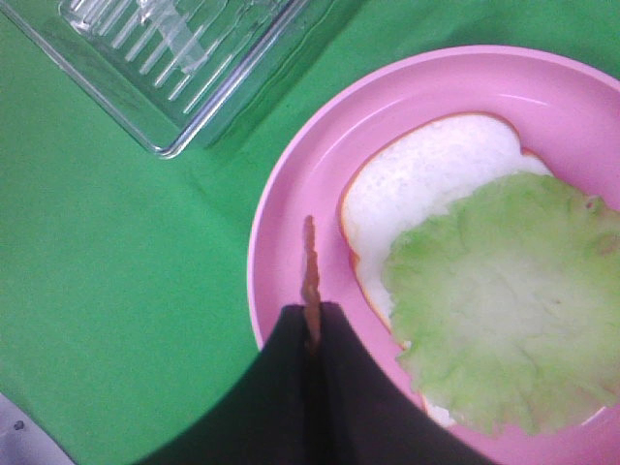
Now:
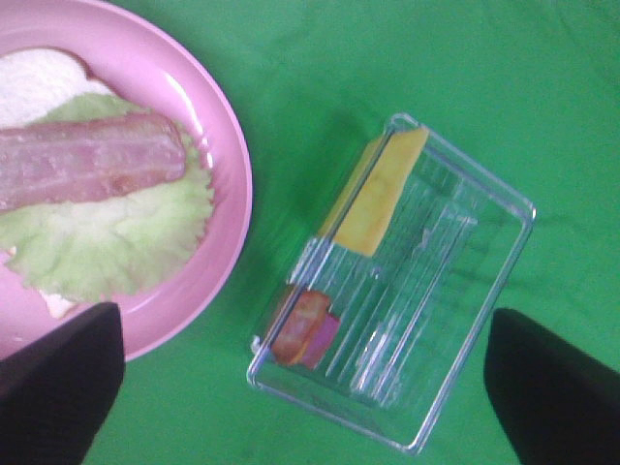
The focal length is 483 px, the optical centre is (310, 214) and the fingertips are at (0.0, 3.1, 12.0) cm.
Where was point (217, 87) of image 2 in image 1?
out of view
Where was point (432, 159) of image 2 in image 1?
out of view
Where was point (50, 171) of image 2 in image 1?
[463, 264]
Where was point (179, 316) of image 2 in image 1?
out of view
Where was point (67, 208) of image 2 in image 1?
[473, 309]
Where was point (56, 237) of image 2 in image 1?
[455, 341]
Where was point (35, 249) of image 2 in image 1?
[430, 349]
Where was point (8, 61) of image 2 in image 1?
[437, 129]
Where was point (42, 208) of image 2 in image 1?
[445, 303]
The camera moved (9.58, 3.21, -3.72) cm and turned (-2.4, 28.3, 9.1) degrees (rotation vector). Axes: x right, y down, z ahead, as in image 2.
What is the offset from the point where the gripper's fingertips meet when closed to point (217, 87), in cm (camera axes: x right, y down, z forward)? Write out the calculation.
Same point in image 1: out of view, so can't triangulate
Estimated depth ≈ 27.6 cm
Right of the camera = (x - centre x) · depth / focal length = (217 - 310) · 27.6 / 483 = -5.3 cm
Down from the camera = (y - centre y) · depth / focal length = (87 - 214) · 27.6 / 483 = -7.3 cm
From the fingertips = (right, down, depth) - fingertips = (-5.3, -7.3, 27.6) - (0.0, 3.1, 12.0) = (-5.3, -10.4, 15.6) cm
If I closed now, would that point be between the fingertips? no
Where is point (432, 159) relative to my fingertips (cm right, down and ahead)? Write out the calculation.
Same point in image 1: out of view, so can't triangulate
Estimated depth ≈ 35.5 cm
Right of the camera = (x - centre x) · depth / focal length = (432 - 310) · 35.5 / 483 = 9.0 cm
Down from the camera = (y - centre y) · depth / focal length = (159 - 214) · 35.5 / 483 = -4.0 cm
From the fingertips = (right, down, depth) - fingertips = (9.0, -4.0, 35.5) - (0.0, 3.1, 12.0) = (9.0, -7.1, 23.5) cm
If I closed now, would that point be between the fingertips? no
